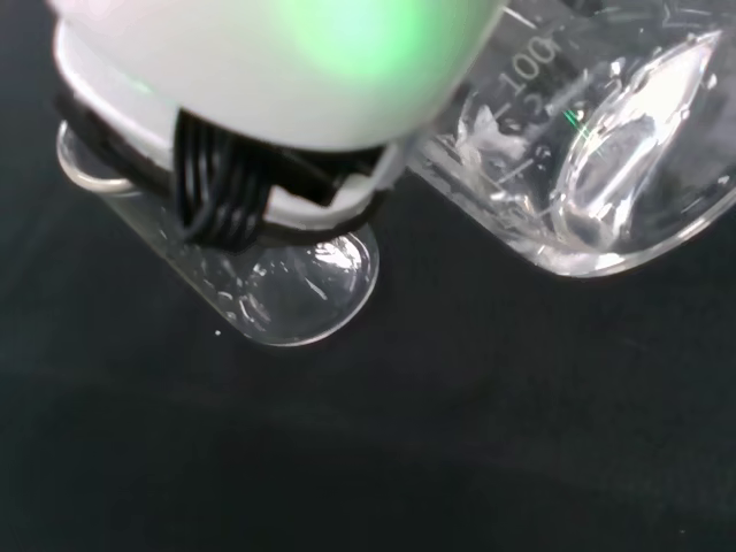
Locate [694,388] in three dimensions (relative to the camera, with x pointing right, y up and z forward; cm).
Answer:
(9.2, -3.2, 20.2)

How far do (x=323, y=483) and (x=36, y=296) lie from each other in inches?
6.64

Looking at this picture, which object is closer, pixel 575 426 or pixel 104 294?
pixel 575 426

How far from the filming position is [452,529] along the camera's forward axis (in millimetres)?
201

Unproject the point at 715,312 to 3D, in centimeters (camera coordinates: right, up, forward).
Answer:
(10.3, -1.1, 21.2)

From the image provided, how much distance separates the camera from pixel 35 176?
1.182 ft

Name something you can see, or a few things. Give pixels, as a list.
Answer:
- graduated table beaker (597, 173)
- held glass (230, 270)

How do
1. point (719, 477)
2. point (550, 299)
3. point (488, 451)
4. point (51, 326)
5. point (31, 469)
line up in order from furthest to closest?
1. point (51, 326)
2. point (31, 469)
3. point (550, 299)
4. point (488, 451)
5. point (719, 477)

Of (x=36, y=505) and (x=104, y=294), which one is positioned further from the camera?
(x=104, y=294)

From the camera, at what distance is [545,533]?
0.193m

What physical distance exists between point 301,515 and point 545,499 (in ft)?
0.240

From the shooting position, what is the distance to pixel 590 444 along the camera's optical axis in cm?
20.2

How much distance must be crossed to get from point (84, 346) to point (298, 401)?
10.2 cm

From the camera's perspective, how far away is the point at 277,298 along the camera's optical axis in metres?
0.266

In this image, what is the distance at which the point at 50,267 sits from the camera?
1.041 ft

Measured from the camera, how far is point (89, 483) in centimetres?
24.7

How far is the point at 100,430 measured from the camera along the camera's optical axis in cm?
25.8
